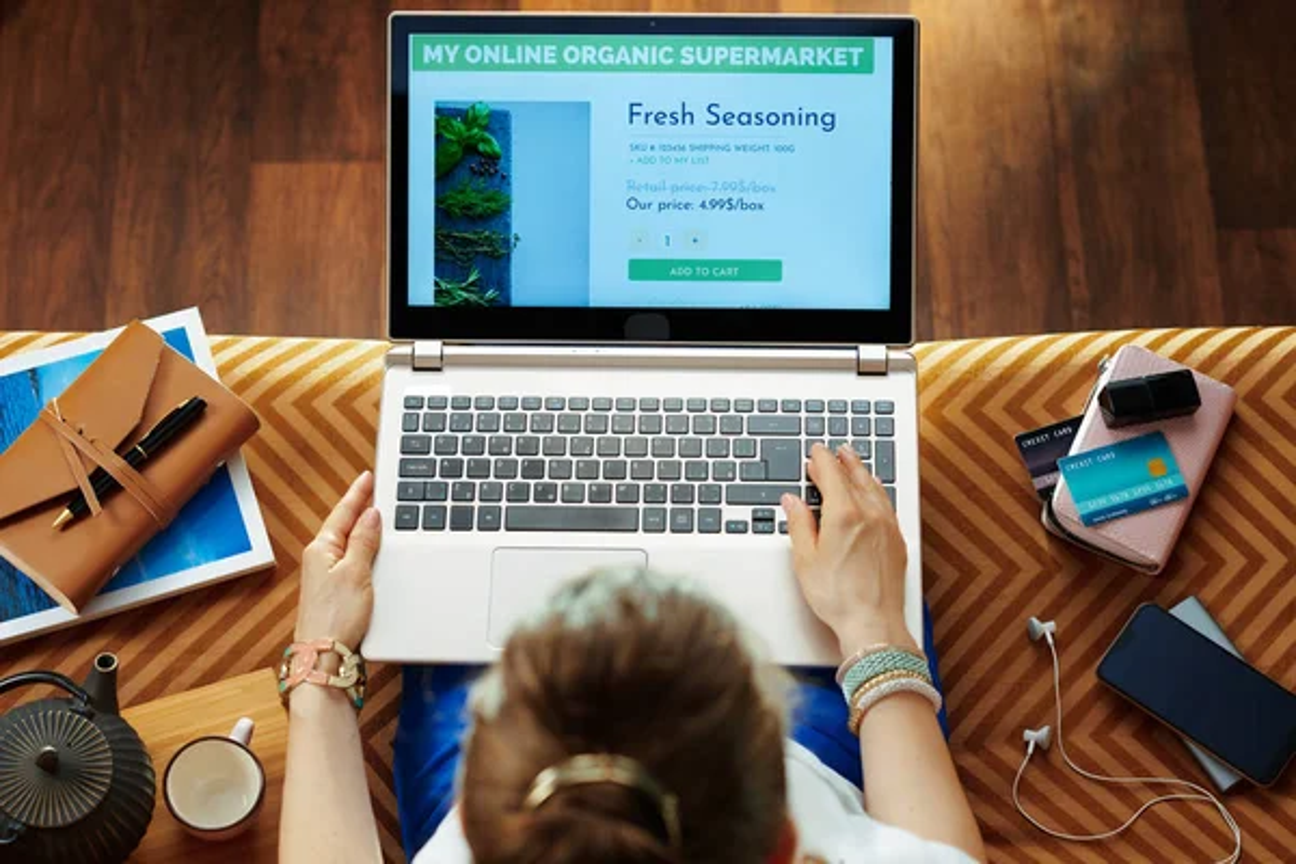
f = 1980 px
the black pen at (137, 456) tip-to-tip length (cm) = 13.6
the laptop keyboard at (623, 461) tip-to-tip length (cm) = 33.7
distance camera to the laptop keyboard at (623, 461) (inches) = 53.5
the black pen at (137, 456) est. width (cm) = 1.3
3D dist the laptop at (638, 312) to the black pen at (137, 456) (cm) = 35.9
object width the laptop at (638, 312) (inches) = 15.4
